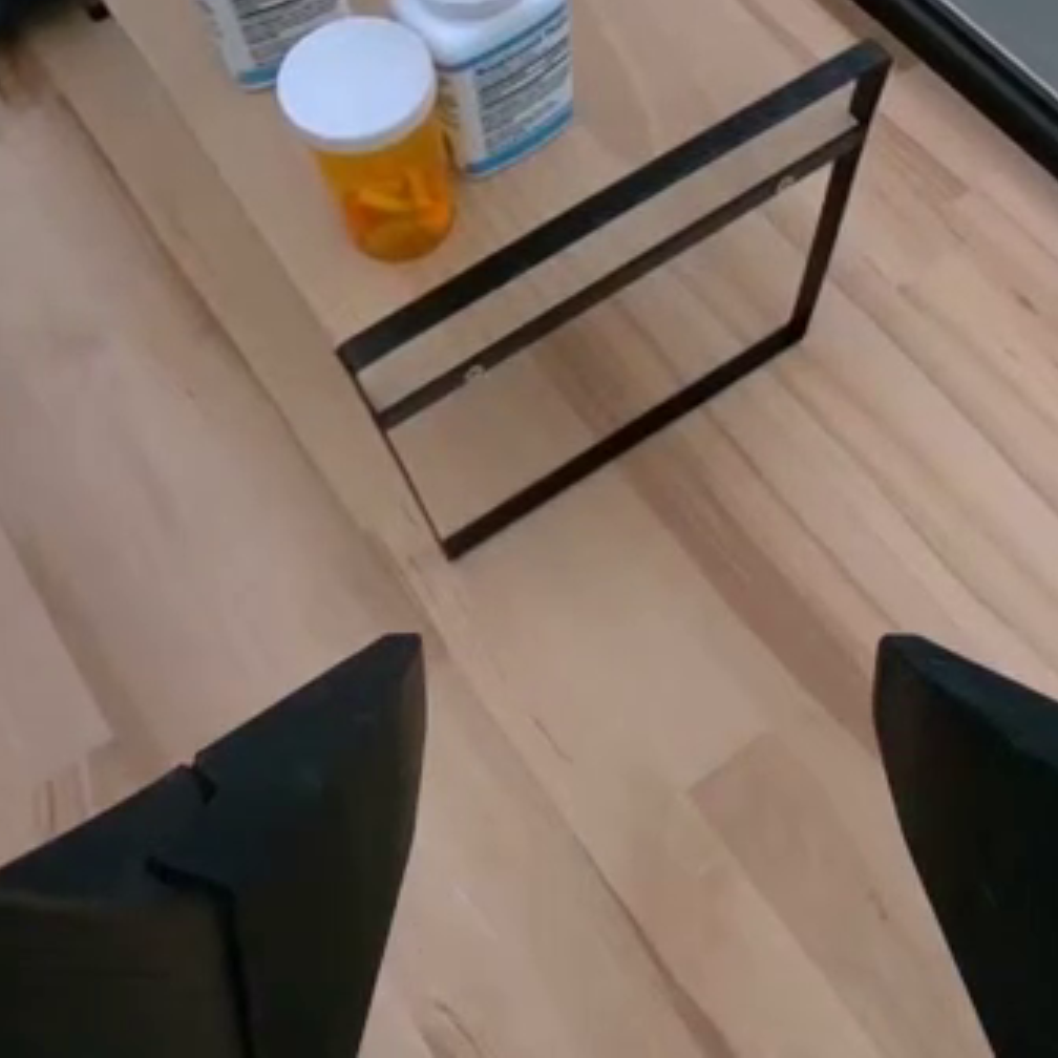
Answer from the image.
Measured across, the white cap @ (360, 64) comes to 4cm.
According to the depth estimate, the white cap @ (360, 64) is 30cm from the camera.
